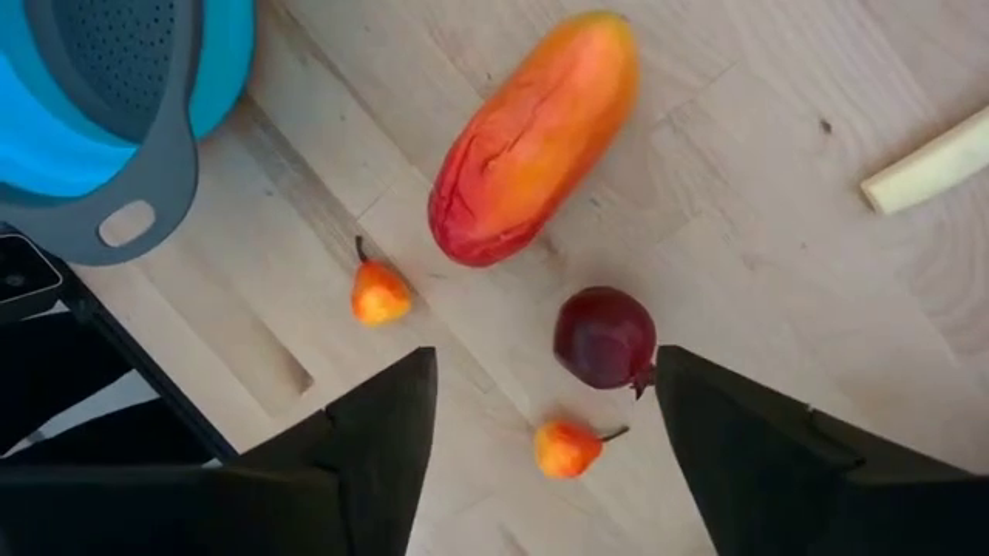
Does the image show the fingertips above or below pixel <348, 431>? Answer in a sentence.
In the image, the fingertips are above pixel <348, 431>.
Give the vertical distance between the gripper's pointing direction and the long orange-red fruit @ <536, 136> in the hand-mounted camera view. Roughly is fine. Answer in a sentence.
In tool coordinates, the vertical delta from the gripper's pointing axis to the long orange-red fruit @ <536, 136> is 4 centimetres up.
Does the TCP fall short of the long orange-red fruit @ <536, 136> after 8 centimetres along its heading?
Yes.
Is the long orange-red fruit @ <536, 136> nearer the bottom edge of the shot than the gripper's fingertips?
No.
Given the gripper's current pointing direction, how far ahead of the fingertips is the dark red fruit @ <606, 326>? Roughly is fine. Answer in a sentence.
In the pointing direction, the distance still to close between the jaws and the dark red fruit @ <606, 326> is 10 centimetres.
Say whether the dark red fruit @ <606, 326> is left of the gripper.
No.
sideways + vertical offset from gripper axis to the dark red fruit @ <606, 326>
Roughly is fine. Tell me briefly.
Shift 4 centimetres right and 4 centimetres down.
